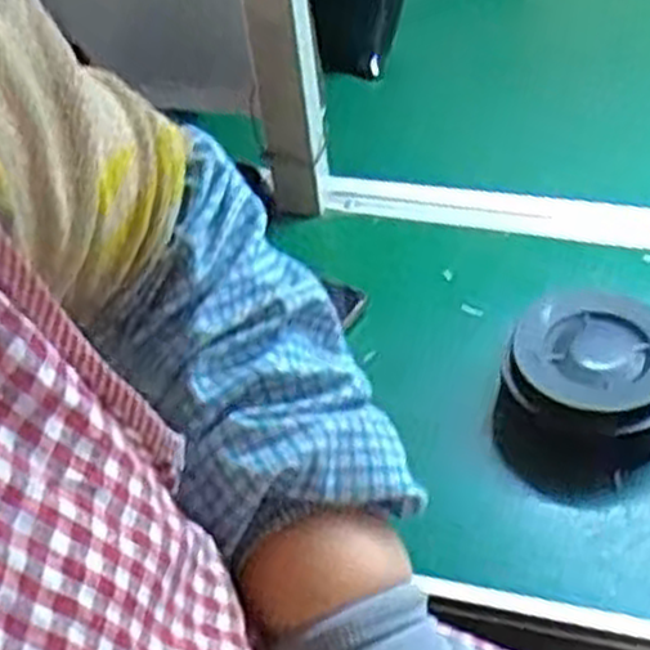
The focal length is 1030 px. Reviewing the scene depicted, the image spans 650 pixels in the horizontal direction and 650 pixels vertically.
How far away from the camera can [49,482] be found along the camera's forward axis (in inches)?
10.76

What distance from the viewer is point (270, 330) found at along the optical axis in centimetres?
40.1

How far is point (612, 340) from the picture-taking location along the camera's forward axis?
0.669 m

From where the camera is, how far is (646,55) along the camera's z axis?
1.240m

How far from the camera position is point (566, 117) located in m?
1.373

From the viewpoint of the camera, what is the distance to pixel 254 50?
77.4 centimetres

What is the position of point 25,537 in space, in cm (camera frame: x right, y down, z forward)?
(-7.4, 5.3, 26.1)

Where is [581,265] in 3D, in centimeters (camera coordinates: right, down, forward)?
(19.7, -4.5, 77.8)

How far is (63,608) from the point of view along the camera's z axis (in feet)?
0.863

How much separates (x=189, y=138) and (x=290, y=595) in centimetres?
19.2

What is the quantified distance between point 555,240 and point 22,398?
59.8 cm

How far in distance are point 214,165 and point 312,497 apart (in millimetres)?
145

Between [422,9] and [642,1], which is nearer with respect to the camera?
[642,1]

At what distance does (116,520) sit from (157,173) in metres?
0.158

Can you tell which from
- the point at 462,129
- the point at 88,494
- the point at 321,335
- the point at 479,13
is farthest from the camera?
the point at 462,129

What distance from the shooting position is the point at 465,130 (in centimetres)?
146.4

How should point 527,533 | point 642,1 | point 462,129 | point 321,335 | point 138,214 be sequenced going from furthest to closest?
point 462,129
point 642,1
point 527,533
point 321,335
point 138,214

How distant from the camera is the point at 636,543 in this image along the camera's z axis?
0.605 metres

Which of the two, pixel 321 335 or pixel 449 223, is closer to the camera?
pixel 321 335

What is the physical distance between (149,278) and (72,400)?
0.119 m

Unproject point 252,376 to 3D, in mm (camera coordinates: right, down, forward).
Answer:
(-27, 19, 390)

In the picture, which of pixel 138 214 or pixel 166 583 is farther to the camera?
pixel 138 214

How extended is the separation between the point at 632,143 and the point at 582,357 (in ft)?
2.460
